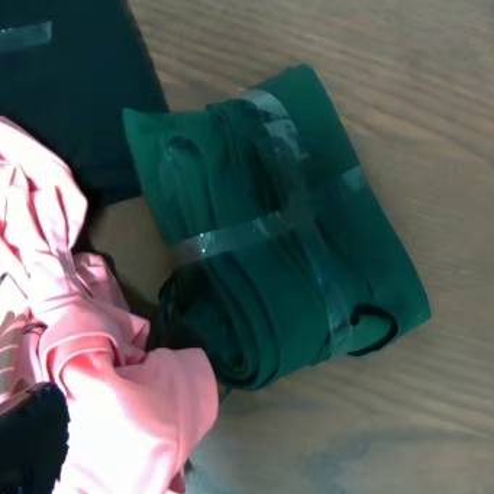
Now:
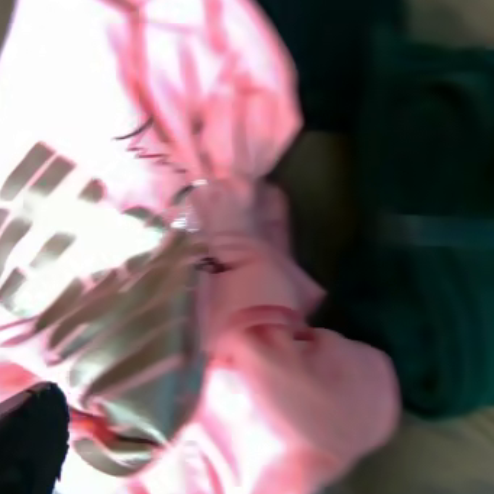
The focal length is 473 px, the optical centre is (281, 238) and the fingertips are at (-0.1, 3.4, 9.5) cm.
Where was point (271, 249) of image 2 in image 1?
[90, 300]
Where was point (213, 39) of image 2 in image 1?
out of view
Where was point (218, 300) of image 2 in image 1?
[44, 351]
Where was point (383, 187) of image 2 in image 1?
[168, 224]
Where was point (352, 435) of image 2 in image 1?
[184, 419]
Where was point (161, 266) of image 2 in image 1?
out of view
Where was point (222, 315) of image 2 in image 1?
[48, 360]
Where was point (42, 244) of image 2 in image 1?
out of view
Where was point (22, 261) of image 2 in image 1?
out of view
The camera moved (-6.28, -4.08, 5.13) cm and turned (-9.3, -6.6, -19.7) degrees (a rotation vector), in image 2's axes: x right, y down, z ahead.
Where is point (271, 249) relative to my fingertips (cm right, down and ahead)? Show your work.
Match in image 1: (90, 300)
Lens distortion: small
Without the rotation = (90, 300) rotated by (9.3, 6.6, 19.7) degrees = (153, 167)
Shift in x = 153 - 271 = -118 px
Pixels from centre = 153 - 281 = -128 px
Depth = (focal length * move right - pixels from centre * move ahead) / shift = (473 * (-6.28) - (-128) * 5.13) / (-118) = (-2970.44 - (-656.64)) / (-118) = -2313.8 / (-118) = 19.6 cm
Right of the camera = (x - centre x) * depth / focal length = (271 - 281) * 19.6 / 473 = -0.4 cm
Down from the camera = (y - centre y) * depth / focal length = (249 - 238) * 19.6 / 473 = 0.5 cm
From the fingertips = (right, down, depth) - fingertips = (-0.4, 0.5, 19.6) - (-0.1, 3.4, 9.5) = (-0.3, -2.9, 10.1) cm
Between the fingers? no
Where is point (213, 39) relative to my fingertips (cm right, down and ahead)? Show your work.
Match in image 1: out of view, so can't triangulate
Estimated depth: about 18.1 cm
Right of the camera = (x - centre x) * depth / focal length = (213 - 281) * 18.1 / 473 = -2.6 cm
Down from the camera = (y - centre y) * depth / focal length = (39 - 238) * 18.1 / 473 = -7.6 cm
From the fingertips = (right, down, depth) - fingertips = (-2.6, -7.6, 18.1) - (-0.1, 3.4, 9.5) = (-2.5, -11.0, 8.6) cm
Between the fingers? no
